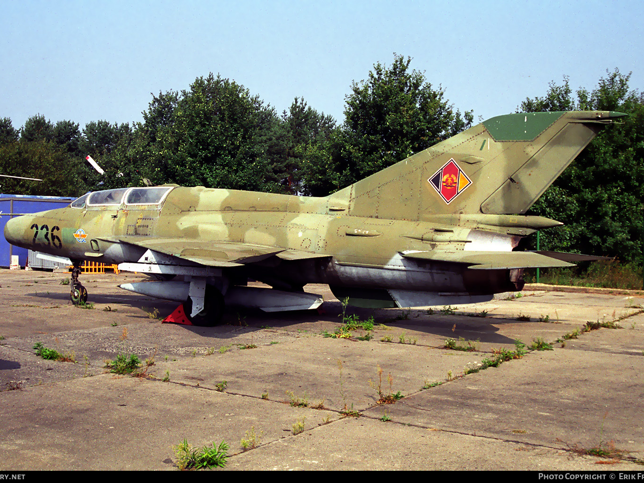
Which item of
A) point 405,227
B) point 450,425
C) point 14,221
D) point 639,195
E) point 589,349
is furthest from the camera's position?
point 639,195

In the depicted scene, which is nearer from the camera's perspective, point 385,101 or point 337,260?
point 337,260

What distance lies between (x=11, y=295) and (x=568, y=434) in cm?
1605

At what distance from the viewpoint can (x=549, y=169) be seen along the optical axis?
1026 centimetres

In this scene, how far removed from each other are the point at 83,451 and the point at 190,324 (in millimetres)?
7055

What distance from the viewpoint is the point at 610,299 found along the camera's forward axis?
17022mm

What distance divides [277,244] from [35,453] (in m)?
7.85

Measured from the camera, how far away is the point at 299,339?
32.8ft

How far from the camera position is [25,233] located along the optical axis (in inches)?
573

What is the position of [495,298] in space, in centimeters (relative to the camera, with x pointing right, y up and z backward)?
(558, -184, -1731)

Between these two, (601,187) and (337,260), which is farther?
(601,187)

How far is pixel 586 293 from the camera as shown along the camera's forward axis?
18805 mm

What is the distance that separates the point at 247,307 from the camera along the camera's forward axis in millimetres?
12396

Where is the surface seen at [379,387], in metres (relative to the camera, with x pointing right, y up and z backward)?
(0.67, -1.72, -6.33)

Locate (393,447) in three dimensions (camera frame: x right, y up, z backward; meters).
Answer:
(0.62, -1.78, -4.62)

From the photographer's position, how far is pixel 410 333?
35.5 ft

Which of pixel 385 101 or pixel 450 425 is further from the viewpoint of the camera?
pixel 385 101

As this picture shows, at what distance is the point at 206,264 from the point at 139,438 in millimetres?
5358

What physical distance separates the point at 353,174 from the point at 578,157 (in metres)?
10.8

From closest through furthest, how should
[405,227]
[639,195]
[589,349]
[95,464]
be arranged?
[95,464] < [589,349] < [405,227] < [639,195]

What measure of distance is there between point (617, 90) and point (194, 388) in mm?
27172

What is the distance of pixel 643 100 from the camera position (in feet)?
93.2

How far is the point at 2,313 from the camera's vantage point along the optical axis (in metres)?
12.4
